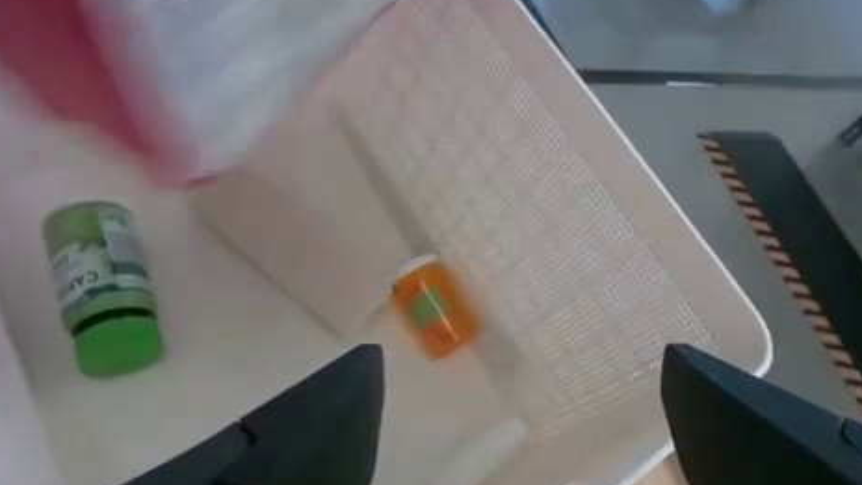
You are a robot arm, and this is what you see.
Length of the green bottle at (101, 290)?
0.105 m
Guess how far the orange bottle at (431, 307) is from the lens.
0.434 m
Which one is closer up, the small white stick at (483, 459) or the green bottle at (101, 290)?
the green bottle
